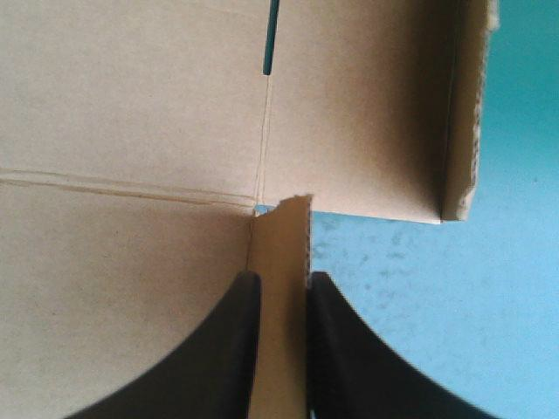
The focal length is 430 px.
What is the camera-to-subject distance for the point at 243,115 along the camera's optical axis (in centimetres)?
19.7

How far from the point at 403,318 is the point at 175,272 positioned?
0.385 feet

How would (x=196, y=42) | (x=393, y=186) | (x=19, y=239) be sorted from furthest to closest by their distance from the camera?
(x=393, y=186), (x=196, y=42), (x=19, y=239)

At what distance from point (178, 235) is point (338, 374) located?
0.123 metres

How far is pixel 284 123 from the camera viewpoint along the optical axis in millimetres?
203

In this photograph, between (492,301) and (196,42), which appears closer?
(196,42)

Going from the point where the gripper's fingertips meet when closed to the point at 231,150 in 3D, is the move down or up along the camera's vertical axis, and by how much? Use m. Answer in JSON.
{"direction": "up", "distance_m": 0.050}

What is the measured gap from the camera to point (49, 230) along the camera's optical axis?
164mm

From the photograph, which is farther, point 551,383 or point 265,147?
point 551,383

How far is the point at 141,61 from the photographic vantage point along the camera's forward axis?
182 millimetres

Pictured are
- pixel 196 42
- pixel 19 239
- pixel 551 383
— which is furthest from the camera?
pixel 551 383

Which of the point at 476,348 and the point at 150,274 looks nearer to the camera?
the point at 150,274

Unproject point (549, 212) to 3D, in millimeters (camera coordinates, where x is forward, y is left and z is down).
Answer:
(259, -161, 14)

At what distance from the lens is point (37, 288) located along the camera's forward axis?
0.165 meters

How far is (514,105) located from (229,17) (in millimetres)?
165

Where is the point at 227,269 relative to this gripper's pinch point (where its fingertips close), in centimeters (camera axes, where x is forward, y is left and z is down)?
(6.7, 2.4, 0.3)

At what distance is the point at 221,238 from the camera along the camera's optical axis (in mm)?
190

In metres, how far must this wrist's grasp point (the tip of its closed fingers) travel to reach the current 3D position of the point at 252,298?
0.024

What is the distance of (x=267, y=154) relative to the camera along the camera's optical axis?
20.0 centimetres

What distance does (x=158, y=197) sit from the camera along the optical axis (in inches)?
7.09

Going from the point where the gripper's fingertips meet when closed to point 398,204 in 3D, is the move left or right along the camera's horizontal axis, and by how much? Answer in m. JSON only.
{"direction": "right", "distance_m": 0.060}

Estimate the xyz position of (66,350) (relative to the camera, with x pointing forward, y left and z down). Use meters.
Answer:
(0.167, 0.081, 0.062)

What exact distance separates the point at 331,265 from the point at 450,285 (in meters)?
0.073

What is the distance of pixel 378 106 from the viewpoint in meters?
0.220

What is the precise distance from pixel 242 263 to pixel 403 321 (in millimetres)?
92

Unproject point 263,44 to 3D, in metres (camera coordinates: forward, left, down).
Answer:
(0.201, 0.007, -0.067)

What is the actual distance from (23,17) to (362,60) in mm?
149
